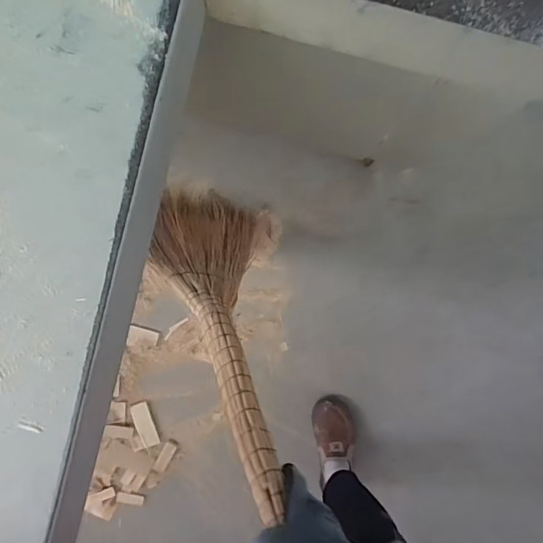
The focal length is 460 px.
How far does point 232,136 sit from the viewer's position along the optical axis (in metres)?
1.020

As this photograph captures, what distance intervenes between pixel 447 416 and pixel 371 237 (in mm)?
488

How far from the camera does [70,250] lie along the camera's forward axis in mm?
294

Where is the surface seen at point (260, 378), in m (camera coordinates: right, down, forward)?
(-0.026, 0.250, 1.080)

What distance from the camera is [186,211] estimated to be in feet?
3.421

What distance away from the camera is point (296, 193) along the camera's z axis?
1074 mm

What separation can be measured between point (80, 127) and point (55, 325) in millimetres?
127

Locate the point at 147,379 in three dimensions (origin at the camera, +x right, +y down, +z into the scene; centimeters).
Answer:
(-28.5, 24.9, 106.7)

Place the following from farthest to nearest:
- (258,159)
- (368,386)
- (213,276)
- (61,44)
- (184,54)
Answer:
(368,386), (258,159), (213,276), (184,54), (61,44)

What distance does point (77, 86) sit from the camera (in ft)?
0.967

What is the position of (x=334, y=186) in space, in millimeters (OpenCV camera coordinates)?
(146, -198, 1076)

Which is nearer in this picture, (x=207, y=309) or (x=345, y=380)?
(x=207, y=309)

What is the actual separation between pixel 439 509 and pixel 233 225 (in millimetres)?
840

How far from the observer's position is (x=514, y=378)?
1119mm

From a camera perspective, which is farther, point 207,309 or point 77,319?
point 207,309

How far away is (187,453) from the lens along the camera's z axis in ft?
3.528

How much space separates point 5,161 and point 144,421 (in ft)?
2.886

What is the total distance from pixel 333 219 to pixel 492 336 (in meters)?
0.479

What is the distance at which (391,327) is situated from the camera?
113.8 centimetres

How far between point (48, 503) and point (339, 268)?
2.921ft

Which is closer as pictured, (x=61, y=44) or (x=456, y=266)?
(x=61, y=44)

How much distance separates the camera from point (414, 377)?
1158mm

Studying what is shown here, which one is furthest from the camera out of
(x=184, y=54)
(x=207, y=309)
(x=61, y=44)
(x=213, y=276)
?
(x=213, y=276)
